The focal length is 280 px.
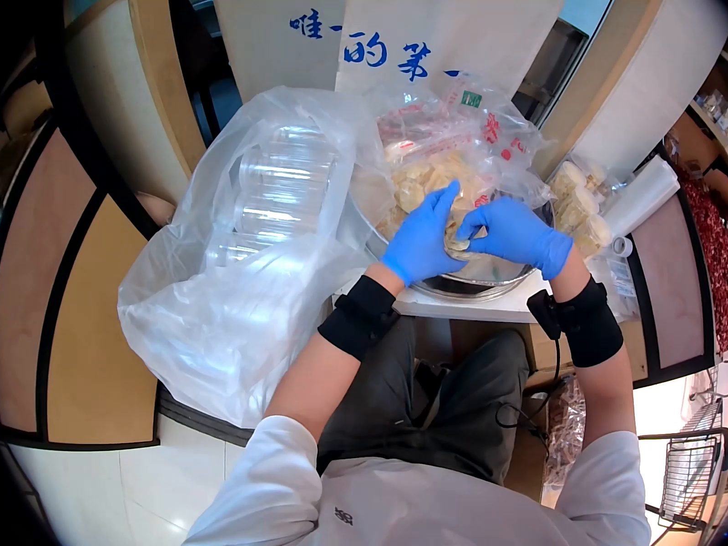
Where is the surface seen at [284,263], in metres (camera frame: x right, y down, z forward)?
(-0.089, -0.010, 0.303)

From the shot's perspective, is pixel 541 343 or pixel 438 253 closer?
pixel 438 253

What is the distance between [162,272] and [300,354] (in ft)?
0.818

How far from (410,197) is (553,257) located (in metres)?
0.330

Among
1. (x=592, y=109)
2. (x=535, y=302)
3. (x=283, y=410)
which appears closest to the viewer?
(x=283, y=410)

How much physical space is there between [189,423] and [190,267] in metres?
0.765

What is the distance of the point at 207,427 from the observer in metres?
0.768

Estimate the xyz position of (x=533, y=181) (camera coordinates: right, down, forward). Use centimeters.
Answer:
(30.3, -16.7, 41.5)

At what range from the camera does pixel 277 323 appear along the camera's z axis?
30.1 centimetres

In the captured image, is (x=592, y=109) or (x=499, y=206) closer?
(x=499, y=206)

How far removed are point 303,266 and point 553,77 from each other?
84.8 cm

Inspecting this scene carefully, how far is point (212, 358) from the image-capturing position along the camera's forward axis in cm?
24.4

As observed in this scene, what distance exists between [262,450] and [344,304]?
208 millimetres

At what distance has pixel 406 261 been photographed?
1.183ft

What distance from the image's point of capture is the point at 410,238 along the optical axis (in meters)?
0.361

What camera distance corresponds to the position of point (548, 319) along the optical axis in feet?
1.022

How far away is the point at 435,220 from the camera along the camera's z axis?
35.7 centimetres

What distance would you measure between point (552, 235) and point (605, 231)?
29.9 cm

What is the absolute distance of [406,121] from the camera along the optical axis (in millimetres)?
555

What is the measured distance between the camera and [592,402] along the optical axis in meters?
0.241

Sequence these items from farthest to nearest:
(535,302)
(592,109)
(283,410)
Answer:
(592,109) > (535,302) > (283,410)

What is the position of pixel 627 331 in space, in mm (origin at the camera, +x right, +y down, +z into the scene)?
(661, 153, 459)
